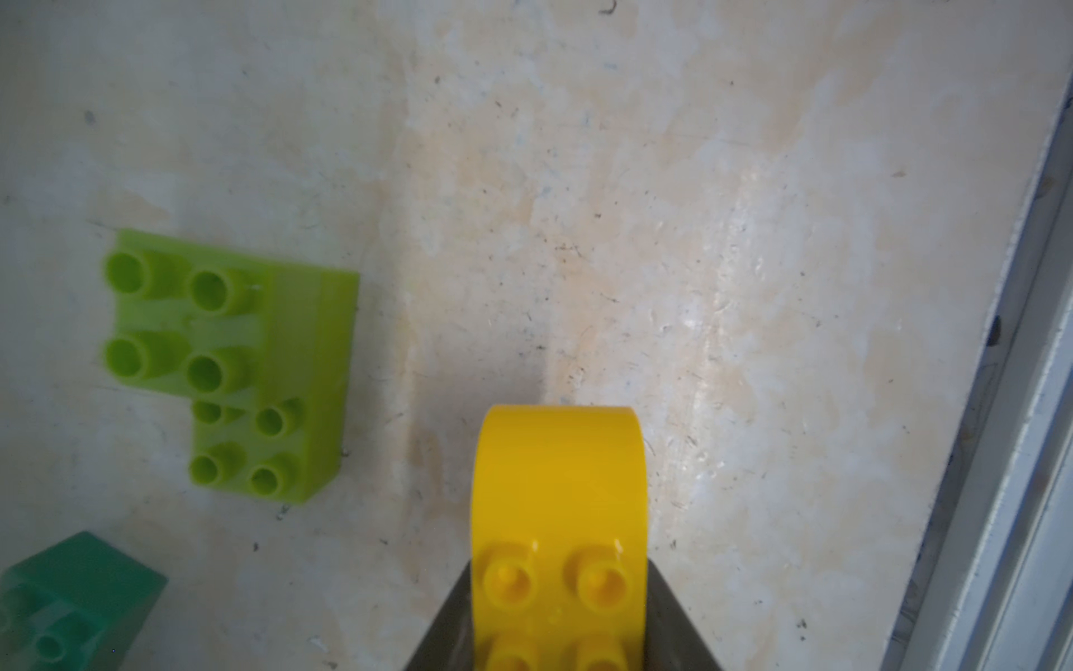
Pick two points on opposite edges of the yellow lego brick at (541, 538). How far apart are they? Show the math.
True size ≈ 3.0 cm
Edges: (471, 538), (646, 538)
Size in the image = 646 - 471 = 175 px
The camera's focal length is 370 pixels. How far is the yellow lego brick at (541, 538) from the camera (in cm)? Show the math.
Depth = focal length * true size / size in the image = 370 * 3.0 / 175 = 6.3 cm
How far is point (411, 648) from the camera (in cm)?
13.2
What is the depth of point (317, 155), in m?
0.106
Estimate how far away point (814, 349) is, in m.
0.120
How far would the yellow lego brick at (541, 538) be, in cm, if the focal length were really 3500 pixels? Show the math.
Depth = focal length * true size / size in the image = 3500 * 3.0 / 175 = 60.0 cm
